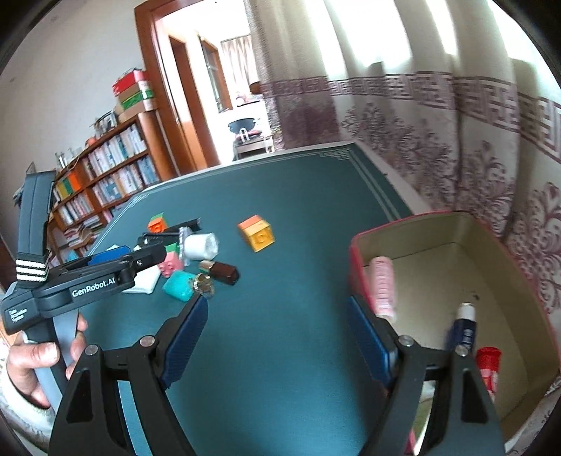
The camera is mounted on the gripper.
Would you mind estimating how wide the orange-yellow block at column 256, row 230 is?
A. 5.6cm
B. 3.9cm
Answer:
B
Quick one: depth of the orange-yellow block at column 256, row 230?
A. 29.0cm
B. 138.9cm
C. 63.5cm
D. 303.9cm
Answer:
A
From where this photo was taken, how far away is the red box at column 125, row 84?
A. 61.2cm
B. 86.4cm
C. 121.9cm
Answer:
B
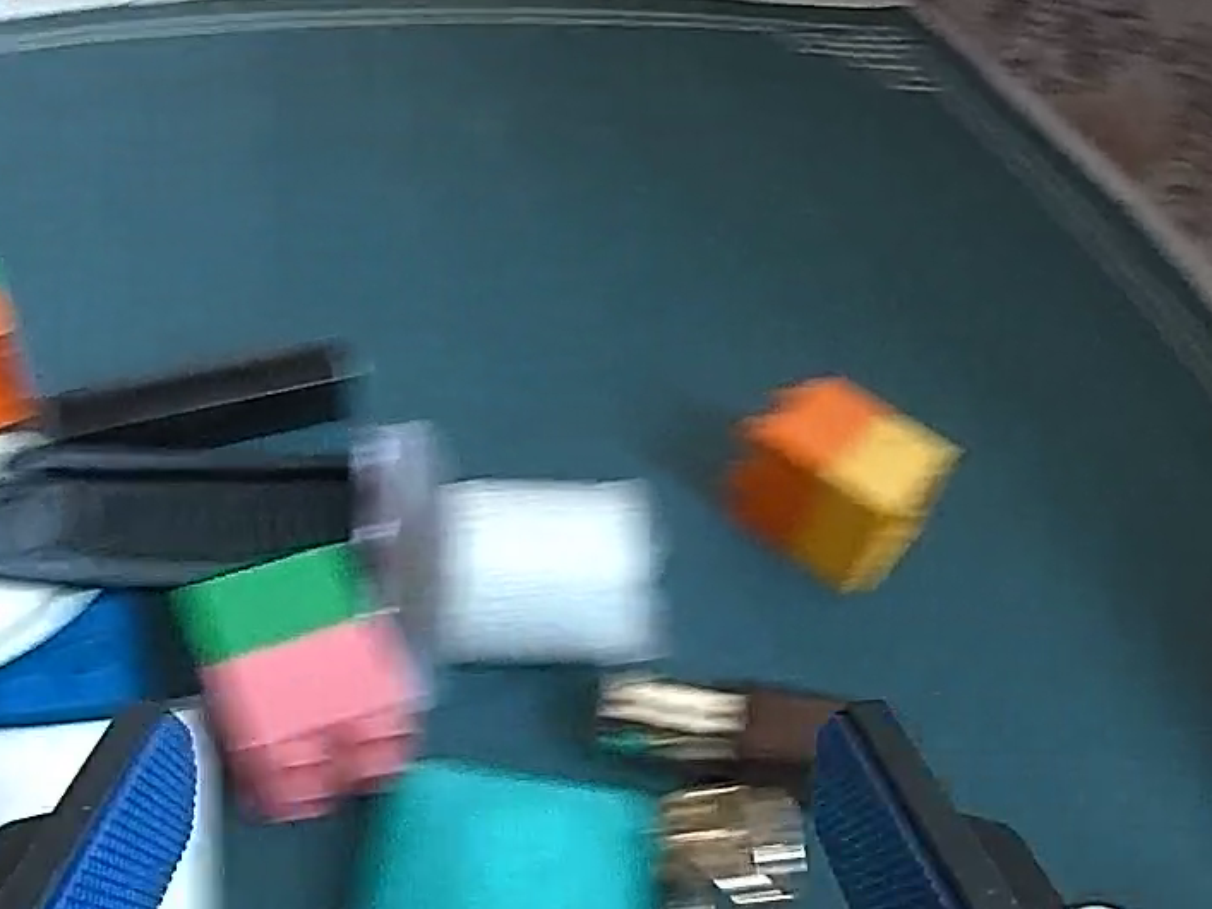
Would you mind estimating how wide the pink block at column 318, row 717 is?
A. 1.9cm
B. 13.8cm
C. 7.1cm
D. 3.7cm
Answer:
D
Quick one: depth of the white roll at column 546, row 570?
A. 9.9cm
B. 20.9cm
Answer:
B
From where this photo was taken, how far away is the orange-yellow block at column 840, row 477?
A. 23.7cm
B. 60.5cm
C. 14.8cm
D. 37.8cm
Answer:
A
